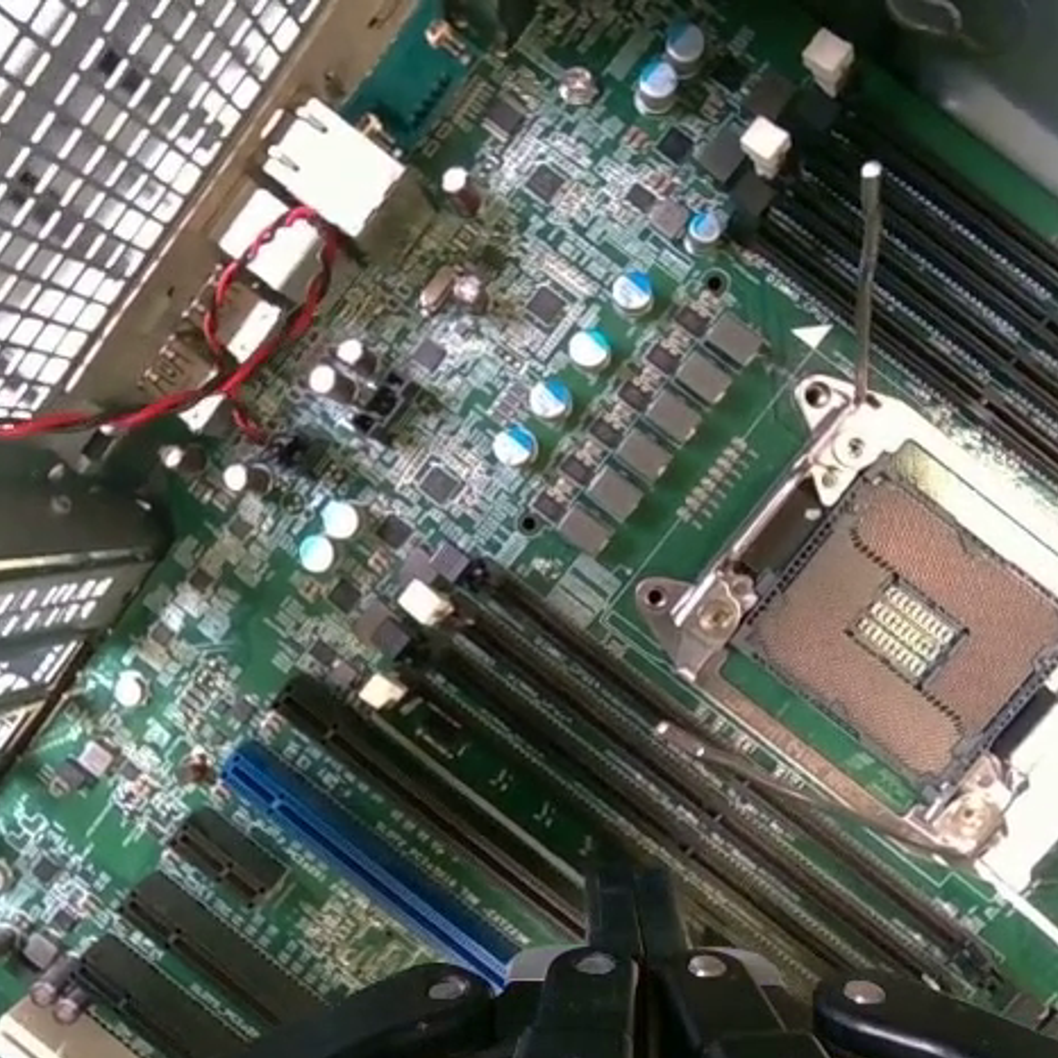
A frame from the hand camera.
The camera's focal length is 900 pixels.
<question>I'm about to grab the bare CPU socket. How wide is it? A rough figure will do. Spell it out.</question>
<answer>six centimetres</answer>
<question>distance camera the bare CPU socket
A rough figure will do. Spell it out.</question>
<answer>twenty centimetres</answer>
